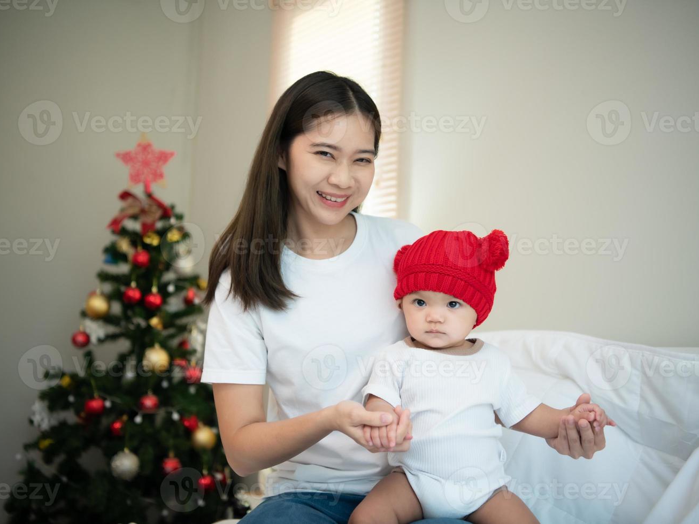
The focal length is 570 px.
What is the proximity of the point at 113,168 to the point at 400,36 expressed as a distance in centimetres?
200

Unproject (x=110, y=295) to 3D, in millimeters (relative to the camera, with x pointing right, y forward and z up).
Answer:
(-1162, 2816, -163)

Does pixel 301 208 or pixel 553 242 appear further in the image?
pixel 553 242

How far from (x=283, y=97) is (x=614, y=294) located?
1.24 m

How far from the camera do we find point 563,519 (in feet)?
4.42

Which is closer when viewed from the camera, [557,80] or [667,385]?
[667,385]

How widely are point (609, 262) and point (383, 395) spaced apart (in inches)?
43.9

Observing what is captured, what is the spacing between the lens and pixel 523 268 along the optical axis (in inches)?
84.0

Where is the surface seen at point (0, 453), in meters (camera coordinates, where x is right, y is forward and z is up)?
(-1.89, 3.15, -1.04)

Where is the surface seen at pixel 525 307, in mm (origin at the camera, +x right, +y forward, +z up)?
(659, 2135, -169)

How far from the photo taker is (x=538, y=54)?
7.03 feet

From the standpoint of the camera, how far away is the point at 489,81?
231 cm

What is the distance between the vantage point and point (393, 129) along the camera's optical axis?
9.00ft

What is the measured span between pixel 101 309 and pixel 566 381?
7.16 feet

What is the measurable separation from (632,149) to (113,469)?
2513mm

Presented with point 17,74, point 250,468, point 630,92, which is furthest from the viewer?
point 17,74

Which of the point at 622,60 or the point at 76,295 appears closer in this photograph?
the point at 622,60

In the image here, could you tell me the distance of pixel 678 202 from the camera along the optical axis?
1.73 metres

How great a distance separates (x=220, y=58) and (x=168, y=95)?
44 centimetres

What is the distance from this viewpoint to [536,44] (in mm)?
2152

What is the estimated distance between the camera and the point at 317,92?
1.29m

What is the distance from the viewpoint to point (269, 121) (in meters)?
1.37

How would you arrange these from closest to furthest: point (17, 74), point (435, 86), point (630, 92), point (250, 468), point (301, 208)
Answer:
point (250, 468), point (301, 208), point (630, 92), point (435, 86), point (17, 74)
